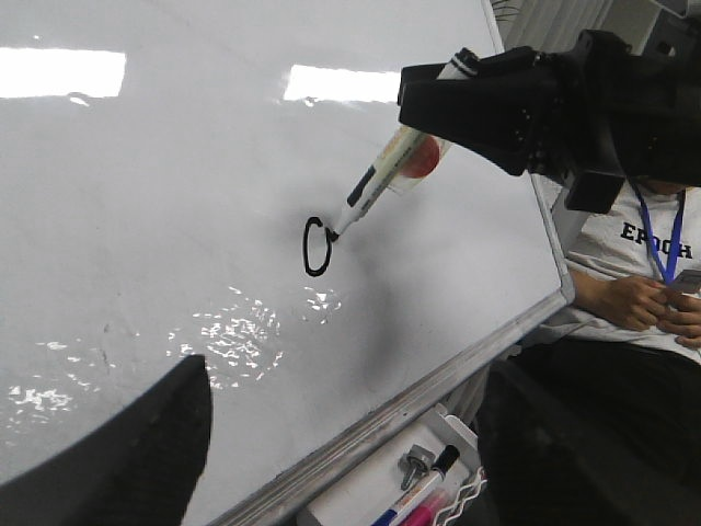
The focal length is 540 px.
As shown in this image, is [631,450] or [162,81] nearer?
[162,81]

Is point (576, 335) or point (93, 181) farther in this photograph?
point (576, 335)

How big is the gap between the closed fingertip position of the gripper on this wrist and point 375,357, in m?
0.226

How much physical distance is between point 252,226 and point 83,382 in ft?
0.362

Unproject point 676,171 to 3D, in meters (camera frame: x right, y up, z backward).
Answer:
(0.157, 0.034, -0.264)

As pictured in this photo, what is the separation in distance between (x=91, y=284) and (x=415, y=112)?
172 millimetres

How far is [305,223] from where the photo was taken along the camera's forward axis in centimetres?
31.6

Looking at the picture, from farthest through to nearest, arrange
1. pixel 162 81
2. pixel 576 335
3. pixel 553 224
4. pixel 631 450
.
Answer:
pixel 576 335
pixel 631 450
pixel 553 224
pixel 162 81

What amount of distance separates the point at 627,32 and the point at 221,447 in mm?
283

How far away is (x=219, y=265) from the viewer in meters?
0.267

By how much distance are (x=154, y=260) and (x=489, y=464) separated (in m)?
0.182

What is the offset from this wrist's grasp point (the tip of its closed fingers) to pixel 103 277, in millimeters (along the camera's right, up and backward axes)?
(-102, 18, -109)

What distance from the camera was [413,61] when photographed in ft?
1.465

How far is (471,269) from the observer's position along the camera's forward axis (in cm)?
45.1

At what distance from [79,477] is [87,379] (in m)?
0.162

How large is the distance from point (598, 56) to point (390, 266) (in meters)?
0.177

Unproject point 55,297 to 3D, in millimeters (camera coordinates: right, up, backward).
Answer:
(-115, -22, -211)

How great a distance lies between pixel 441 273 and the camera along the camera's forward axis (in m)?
0.415

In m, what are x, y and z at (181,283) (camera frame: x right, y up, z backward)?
(-0.079, -0.020, -0.251)

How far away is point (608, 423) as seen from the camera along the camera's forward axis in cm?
87.1

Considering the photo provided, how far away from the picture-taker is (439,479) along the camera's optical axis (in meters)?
0.517

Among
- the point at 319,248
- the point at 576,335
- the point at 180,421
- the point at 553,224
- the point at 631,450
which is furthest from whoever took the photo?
the point at 576,335

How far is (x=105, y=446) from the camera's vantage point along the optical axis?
0.077 metres

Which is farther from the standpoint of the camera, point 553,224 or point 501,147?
point 553,224

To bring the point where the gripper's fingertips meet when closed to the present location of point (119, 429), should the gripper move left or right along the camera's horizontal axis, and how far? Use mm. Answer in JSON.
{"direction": "left", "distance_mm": 34}

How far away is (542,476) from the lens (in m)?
0.085

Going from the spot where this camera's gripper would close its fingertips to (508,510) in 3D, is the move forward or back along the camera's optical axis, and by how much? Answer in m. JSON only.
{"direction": "back", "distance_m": 0.018}
